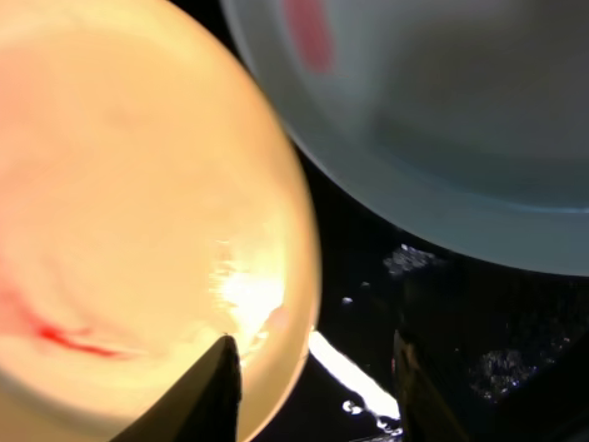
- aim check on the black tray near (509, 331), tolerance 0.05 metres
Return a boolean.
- False
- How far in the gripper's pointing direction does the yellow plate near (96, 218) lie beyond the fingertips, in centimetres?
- Approx. 7 centimetres
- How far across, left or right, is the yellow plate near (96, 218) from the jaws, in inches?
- Left 3 inches
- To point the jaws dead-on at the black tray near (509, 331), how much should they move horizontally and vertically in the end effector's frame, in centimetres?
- Right 7 centimetres, down 2 centimetres
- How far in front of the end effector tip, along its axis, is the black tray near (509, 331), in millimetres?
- Approx. 36 millimetres
